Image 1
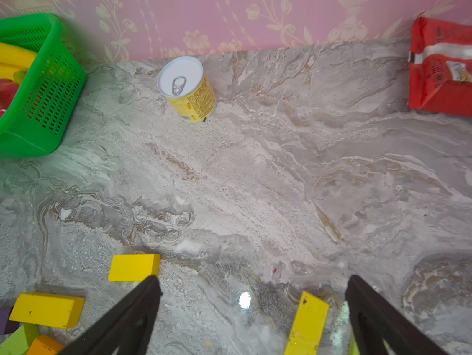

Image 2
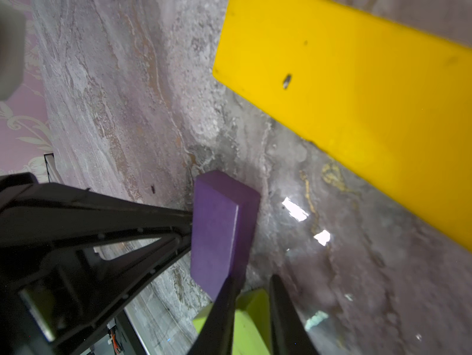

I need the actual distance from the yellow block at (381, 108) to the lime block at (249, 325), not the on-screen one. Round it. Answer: It's about 0.10 m.
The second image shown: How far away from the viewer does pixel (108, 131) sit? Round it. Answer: 0.19 m, roughly.
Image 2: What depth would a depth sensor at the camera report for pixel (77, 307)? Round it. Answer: Around 0.10 m.
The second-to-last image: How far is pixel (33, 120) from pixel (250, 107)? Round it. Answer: About 0.36 m, straight-line.
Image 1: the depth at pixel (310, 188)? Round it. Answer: It's 0.27 m away.
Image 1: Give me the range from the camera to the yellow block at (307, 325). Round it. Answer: The camera is 0.20 m from the yellow block at (307, 325).
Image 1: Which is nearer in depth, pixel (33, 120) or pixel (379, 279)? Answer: Pixel (379, 279) sits closer.
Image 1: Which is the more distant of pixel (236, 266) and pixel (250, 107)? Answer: Pixel (250, 107) is more distant.
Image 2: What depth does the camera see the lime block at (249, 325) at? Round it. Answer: I'd say 0.10 m.
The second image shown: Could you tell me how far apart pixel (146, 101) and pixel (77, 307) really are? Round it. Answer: Approximately 0.11 m.
